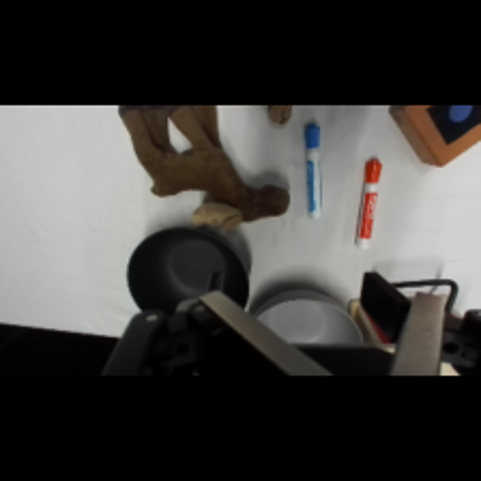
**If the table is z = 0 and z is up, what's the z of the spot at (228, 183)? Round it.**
5 centimeters

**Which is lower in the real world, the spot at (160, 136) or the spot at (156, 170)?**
the spot at (160, 136)

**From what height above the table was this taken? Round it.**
37 centimeters

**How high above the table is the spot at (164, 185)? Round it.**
4 centimeters

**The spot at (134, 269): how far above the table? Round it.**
6 centimeters

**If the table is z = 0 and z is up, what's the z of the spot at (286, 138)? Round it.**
0 centimeters

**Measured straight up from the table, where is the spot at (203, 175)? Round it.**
5 centimeters

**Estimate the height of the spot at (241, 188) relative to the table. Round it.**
5 centimeters

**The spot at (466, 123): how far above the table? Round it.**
4 centimeters

